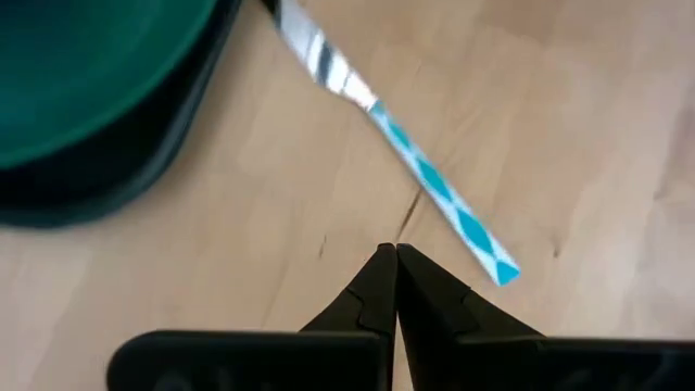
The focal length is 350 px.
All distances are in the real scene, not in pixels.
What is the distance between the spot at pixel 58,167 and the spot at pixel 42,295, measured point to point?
6.1 centimetres
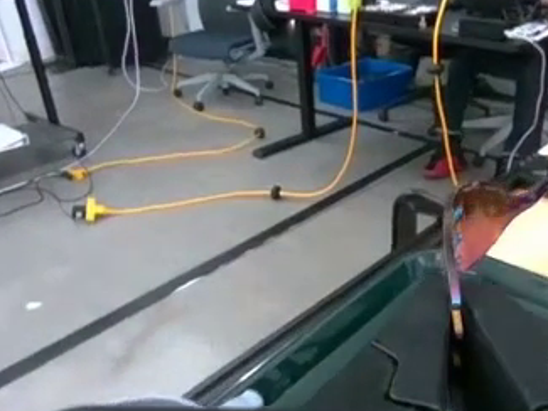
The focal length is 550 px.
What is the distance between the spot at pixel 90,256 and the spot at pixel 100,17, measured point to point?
289.7 centimetres
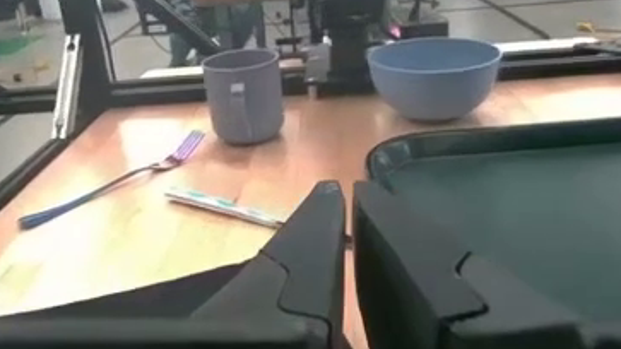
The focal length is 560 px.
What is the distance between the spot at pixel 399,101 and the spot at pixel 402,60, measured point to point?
10.3 centimetres
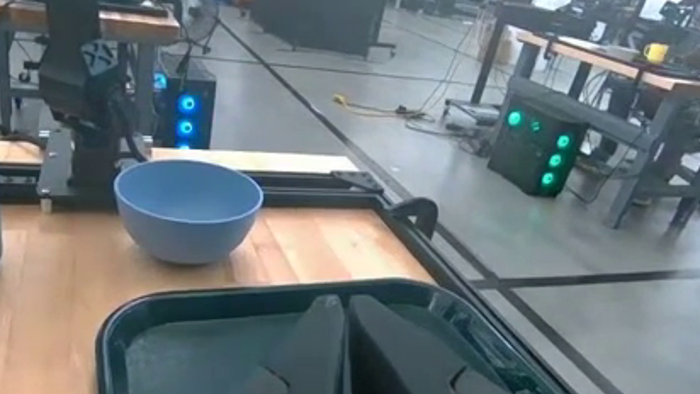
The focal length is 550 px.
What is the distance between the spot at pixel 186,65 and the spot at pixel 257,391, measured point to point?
301.4 centimetres
